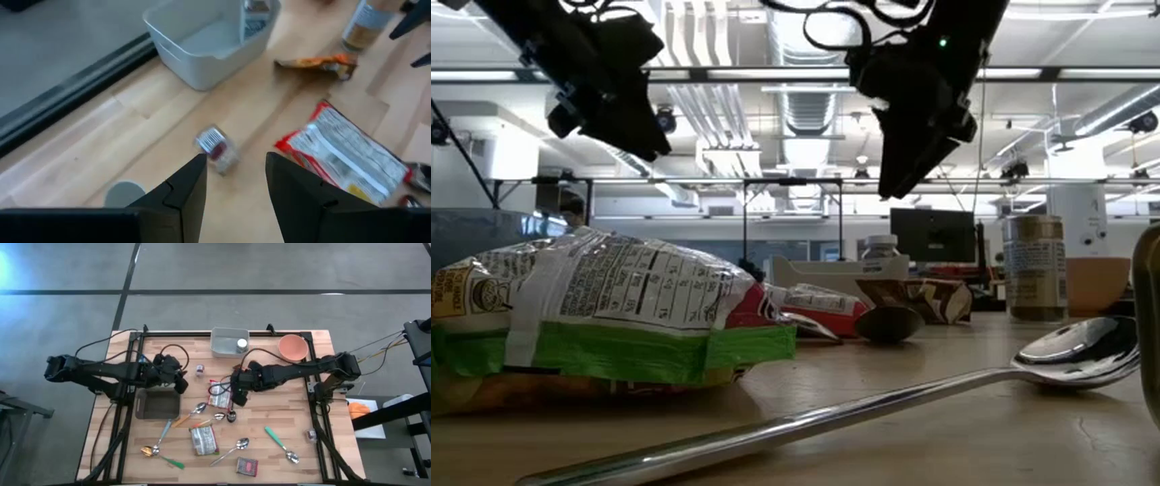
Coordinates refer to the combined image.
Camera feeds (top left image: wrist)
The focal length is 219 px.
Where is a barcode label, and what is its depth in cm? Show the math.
Position in the image: (217, 143)
Edge pixels: (201, 147), (218, 131)
Size in the image = sqrt((218 - 201)**2 + (147 - 131)**2) = 23 px
Physical size ~ 2.9 cm
Depth = focal length * physical size / size in the image = 219 * 2.9 / 23 = 27.6 cm
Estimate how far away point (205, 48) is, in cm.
40.7
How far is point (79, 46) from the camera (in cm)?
173.8
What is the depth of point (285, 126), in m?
0.325
